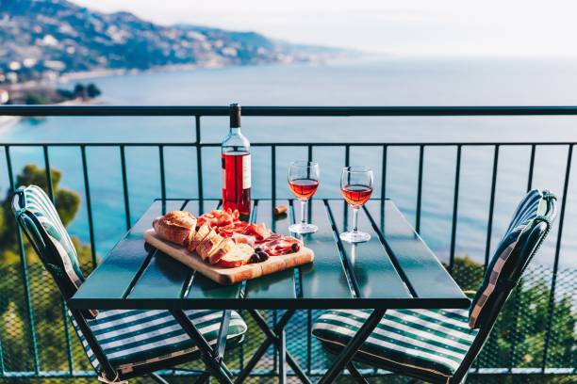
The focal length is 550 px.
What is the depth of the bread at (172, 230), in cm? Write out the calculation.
Edges: (152, 225), (196, 225)
Real span ≈ 13.4 cm
Span in the image = 196 - 152 = 44 px
Distance = focal length × real span / span in the image = 550 × 13.4 / 44 = 167.5 cm
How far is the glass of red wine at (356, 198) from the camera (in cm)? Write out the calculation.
Edges: (357, 166), (357, 243)
Real span ≈ 25.5 cm
Span in the image = 243 - 166 = 77 px
Distance = focal length × real span / span in the image = 550 × 25.5 / 77 = 182.1 cm
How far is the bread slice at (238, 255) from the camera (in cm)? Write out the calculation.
Edges: (247, 244), (224, 268)
Real span ≈ 8.9 cm
Span in the image = √((247 - 224)² + (268 - 244)²) = 33 px
Distance = focal length × real span / span in the image = 550 × 8.9 / 33 = 148.3 cm
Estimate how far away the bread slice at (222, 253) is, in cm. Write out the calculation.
Edges: (230, 238), (210, 264)
Real span ≈ 8.8 cm
Span in the image = √((230 - 210)² + (264 - 238)²) = 33 px
Distance = focal length × real span / span in the image = 550 × 8.8 / 33 = 146.7 cm
